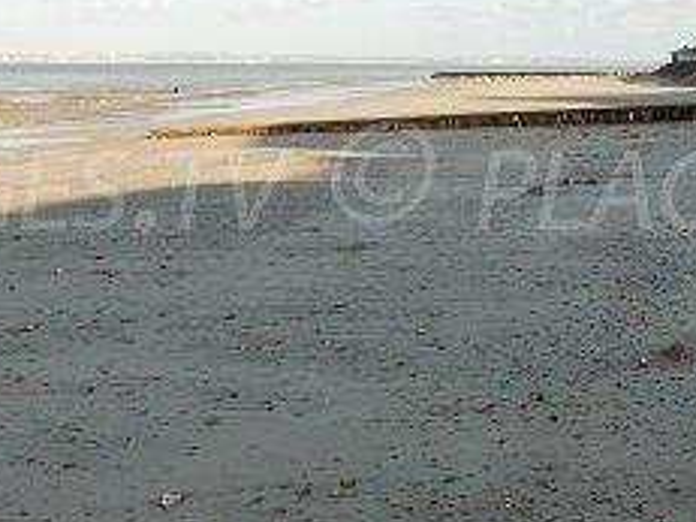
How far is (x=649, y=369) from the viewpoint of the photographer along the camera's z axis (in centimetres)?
585

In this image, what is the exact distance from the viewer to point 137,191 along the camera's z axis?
15469 mm

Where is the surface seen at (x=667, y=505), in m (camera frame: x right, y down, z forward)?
(1.25, 0.95, 4.15)

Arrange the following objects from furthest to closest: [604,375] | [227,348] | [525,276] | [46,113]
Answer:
[46,113] → [525,276] → [227,348] → [604,375]

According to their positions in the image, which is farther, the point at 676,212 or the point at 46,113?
the point at 46,113

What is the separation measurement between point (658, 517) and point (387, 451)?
4.46 feet

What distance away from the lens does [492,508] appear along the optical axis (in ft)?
13.9

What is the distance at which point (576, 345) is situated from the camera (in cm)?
647

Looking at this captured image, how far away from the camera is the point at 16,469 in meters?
5.02

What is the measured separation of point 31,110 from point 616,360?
38.4 meters

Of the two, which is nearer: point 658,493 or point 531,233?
point 658,493

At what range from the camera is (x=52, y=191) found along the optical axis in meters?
15.6

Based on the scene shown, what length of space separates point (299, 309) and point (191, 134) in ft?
62.1

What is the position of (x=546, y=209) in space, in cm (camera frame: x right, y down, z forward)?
(226, -58, 1209)

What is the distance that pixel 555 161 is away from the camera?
1796 centimetres

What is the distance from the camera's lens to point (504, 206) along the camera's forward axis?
12605 mm

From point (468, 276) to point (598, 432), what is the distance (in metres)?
3.83

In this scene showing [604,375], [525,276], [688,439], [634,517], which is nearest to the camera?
[634,517]

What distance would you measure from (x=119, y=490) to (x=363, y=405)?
4.54 feet

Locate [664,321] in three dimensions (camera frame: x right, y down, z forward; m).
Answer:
(2.04, 0.39, 6.82)

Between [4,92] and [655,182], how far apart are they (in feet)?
179

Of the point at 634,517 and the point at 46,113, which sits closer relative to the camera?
the point at 634,517

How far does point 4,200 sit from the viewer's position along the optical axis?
14.6 metres
